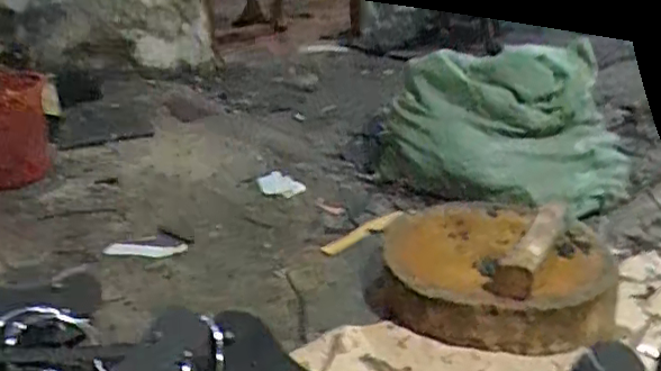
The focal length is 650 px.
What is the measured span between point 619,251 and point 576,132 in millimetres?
433

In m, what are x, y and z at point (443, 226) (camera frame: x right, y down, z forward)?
(0.207, 0.075, 1.199)

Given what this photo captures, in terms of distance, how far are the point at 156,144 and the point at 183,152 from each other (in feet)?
0.66

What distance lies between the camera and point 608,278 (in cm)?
96.2

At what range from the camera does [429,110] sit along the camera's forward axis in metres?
1.72

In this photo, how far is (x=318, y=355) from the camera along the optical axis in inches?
37.73

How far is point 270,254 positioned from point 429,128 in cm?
67.5

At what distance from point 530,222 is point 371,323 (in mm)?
345

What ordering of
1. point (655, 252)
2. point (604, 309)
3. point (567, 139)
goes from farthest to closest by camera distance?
point (567, 139)
point (655, 252)
point (604, 309)

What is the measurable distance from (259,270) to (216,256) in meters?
0.09

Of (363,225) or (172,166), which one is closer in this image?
(363,225)

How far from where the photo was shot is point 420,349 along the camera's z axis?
961 millimetres

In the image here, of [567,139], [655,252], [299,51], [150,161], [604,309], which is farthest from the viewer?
[299,51]

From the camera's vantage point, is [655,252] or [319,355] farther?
[655,252]

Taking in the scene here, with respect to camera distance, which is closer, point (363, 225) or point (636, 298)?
point (636, 298)

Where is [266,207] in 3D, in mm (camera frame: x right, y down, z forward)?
(-147, 51, 1509)

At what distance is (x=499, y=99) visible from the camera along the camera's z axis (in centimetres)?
159.2

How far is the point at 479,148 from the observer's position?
1623mm

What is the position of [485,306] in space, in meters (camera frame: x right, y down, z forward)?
(0.221, 0.173, 0.934)

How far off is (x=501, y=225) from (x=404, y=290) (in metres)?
0.26

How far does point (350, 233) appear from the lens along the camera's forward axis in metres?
1.31

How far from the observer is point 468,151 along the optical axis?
166.4 cm

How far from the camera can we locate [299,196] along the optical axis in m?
1.58
